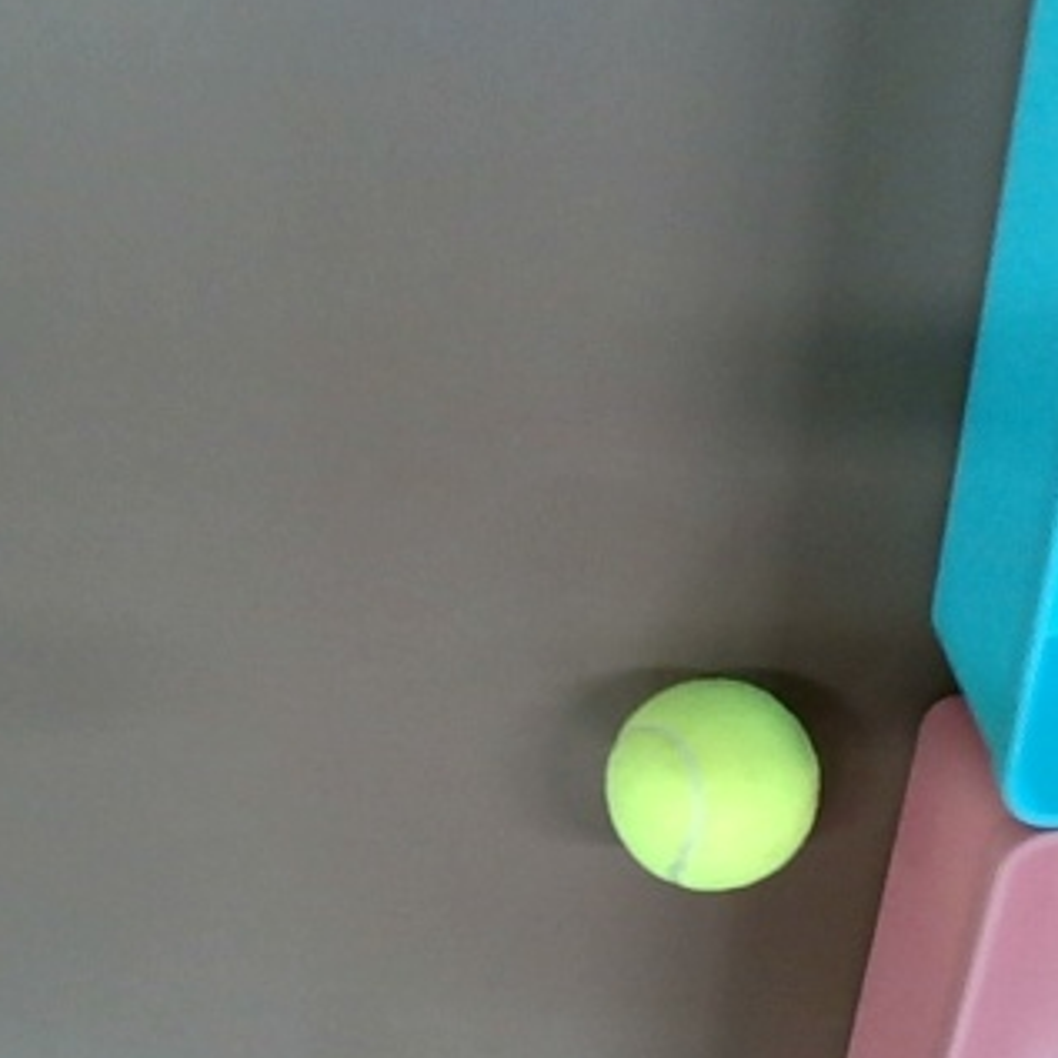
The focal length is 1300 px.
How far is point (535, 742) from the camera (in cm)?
43.1
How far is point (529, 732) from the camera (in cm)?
42.9
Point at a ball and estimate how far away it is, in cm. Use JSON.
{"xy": [712, 785], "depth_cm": 38.2}
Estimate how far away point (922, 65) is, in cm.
34.6
